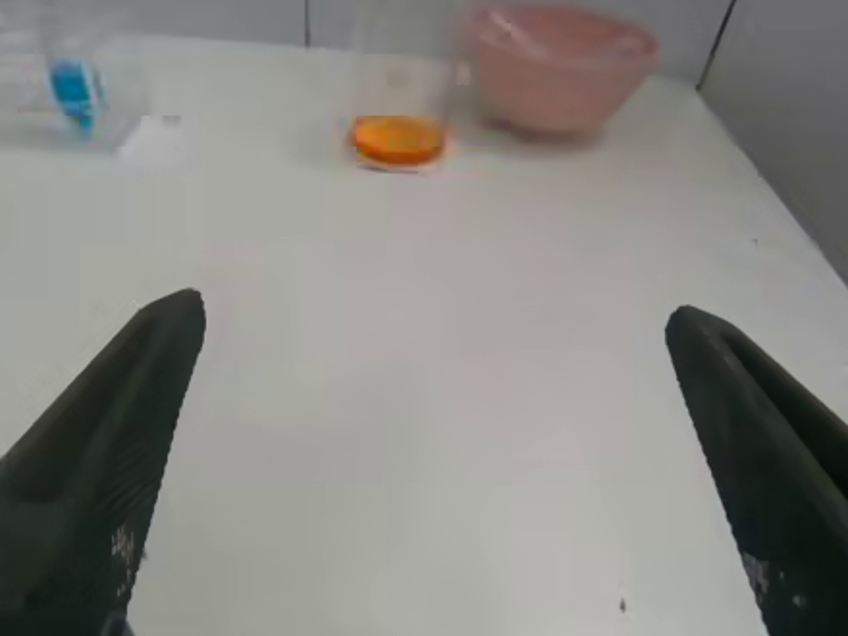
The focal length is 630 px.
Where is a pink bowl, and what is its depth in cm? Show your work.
Pixel: (548, 85)
Edge pixels: (473, 69), (652, 69)
Size in the image = 652 - 473 = 179 px
Actual size ≈ 12.9 cm
Depth = focal length * actual size / size in the image = 630 * 12.9 / 179 = 45.4 cm
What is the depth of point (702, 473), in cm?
27.2
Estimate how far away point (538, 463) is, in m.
0.27
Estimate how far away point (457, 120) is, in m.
0.52
